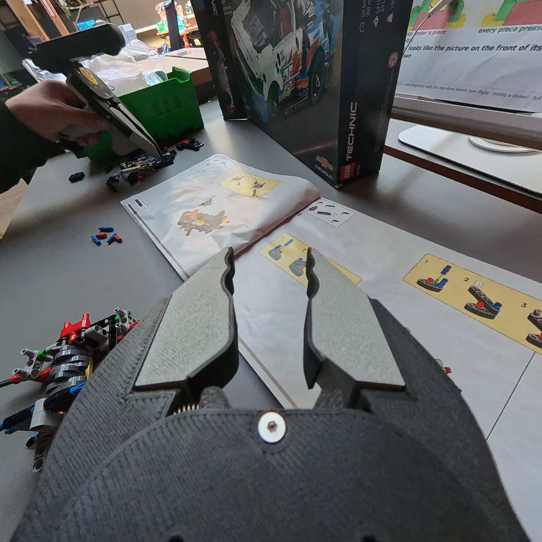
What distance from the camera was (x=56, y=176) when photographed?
524 mm

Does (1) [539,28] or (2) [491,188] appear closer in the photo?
(1) [539,28]

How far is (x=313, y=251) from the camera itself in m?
0.13

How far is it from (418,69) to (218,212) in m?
0.27

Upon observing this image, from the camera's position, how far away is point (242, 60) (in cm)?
42.3

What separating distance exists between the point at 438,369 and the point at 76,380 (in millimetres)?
219

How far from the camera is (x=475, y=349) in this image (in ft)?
0.49

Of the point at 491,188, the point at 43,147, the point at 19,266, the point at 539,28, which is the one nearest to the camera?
the point at 539,28

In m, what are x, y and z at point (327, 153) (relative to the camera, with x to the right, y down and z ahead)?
(0.071, -0.147, 0.285)

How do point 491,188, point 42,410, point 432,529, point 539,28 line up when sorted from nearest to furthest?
point 432,529, point 42,410, point 539,28, point 491,188

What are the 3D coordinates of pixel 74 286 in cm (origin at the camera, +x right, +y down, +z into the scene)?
(-23.3, 1.8, 26.9)

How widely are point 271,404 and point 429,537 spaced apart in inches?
5.05

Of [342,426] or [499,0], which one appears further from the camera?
[499,0]

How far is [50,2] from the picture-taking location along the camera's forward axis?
175.45 inches

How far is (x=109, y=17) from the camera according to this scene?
4.75 m

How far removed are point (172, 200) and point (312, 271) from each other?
309mm

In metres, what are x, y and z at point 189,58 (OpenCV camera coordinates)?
(-0.336, -0.882, 0.942)

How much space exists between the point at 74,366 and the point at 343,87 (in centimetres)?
33.2

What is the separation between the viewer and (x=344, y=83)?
21.6cm

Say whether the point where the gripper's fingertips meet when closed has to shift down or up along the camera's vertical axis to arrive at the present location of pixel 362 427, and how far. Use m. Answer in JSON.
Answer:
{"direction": "down", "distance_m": 0.048}

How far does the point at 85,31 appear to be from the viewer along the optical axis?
0.31 m

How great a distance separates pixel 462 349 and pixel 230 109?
62.7 centimetres

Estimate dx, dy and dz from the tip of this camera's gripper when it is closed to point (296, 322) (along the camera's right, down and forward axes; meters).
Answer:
(0.021, 0.056, 0.031)

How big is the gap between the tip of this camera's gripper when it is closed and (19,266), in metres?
0.39

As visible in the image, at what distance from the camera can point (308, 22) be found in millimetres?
227

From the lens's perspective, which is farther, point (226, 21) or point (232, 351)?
point (226, 21)

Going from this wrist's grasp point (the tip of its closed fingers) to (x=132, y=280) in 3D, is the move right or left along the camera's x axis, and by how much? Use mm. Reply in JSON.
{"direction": "left", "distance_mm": 157}
